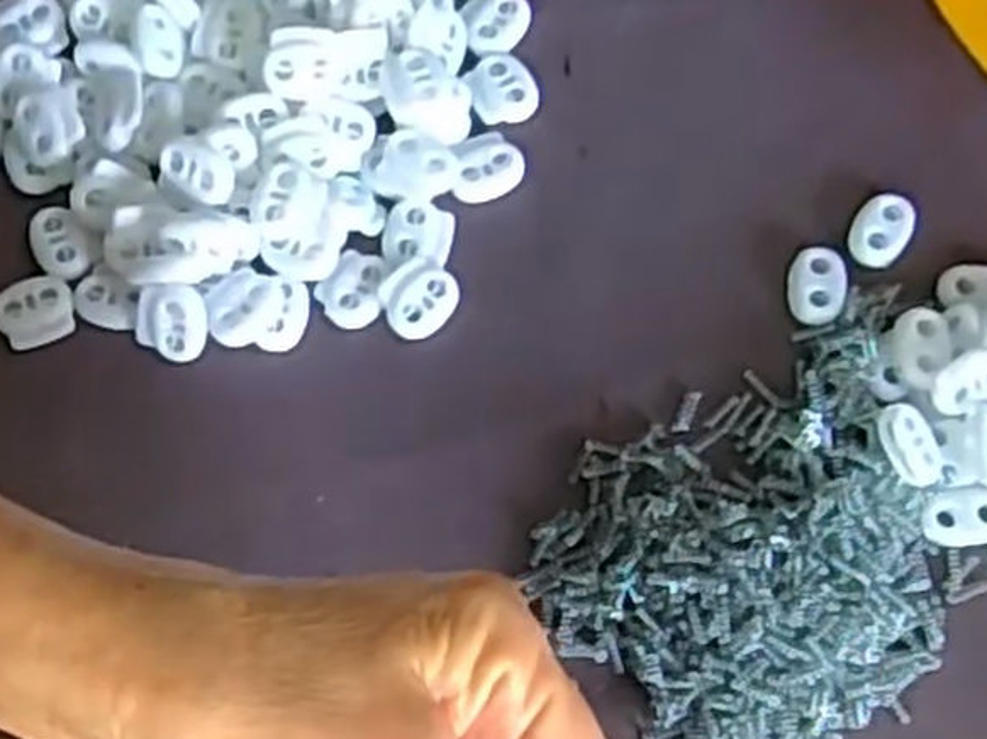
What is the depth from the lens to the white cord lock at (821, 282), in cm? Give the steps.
Edge pixels: (817, 246), (817, 327)
True size parallel to the image plane ≈ 2.2 cm
Size in pixels = 327 - 246 = 81 px
Focal length ≈ 1250 px
Depth = focal length * true size / size in pixels = 1250 * 2.2 / 81 = 34.0 cm
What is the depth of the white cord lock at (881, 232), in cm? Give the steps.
Edge pixels: (881, 193), (881, 270)
True size parallel to the image plane ≈ 2.2 cm
Size in pixels = 270 - 193 = 77 px
Depth = focal length * true size / size in pixels = 1250 * 2.2 / 77 = 35.7 cm
